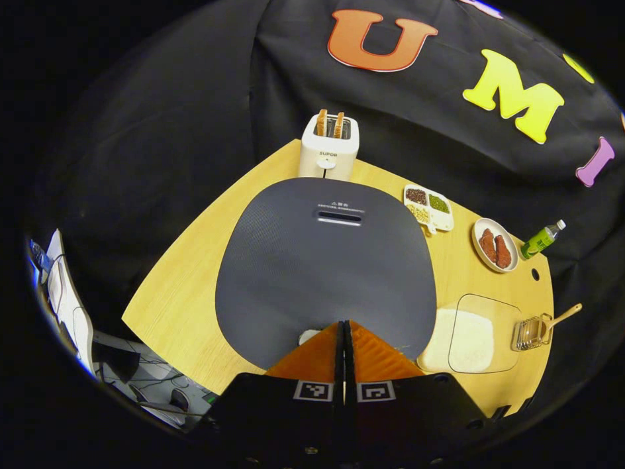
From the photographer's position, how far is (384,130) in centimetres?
54.0

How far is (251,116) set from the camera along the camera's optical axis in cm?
63.8

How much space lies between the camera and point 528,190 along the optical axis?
16.81 inches

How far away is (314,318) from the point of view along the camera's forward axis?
0.153 meters

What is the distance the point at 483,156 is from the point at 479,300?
49.6cm

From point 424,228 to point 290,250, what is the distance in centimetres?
37.0

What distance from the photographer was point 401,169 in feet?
2.033

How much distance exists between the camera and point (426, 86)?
38.0 centimetres

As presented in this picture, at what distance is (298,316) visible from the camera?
0.154 metres

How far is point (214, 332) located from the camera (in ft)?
0.896

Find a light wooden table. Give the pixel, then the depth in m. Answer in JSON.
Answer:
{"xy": [194, 285], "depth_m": 0.316}

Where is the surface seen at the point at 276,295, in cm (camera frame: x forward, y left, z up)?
(16.3, 3.1, -5.5)

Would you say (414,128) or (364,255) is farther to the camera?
(414,128)

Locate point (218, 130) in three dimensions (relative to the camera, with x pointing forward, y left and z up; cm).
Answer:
(58.6, 33.9, 39.3)

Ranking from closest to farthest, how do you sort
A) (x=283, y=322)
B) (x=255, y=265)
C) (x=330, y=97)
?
(x=283, y=322), (x=255, y=265), (x=330, y=97)

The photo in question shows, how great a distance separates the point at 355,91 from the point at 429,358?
2.453 ft

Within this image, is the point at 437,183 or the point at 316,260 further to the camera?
the point at 437,183

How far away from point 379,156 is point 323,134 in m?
0.307
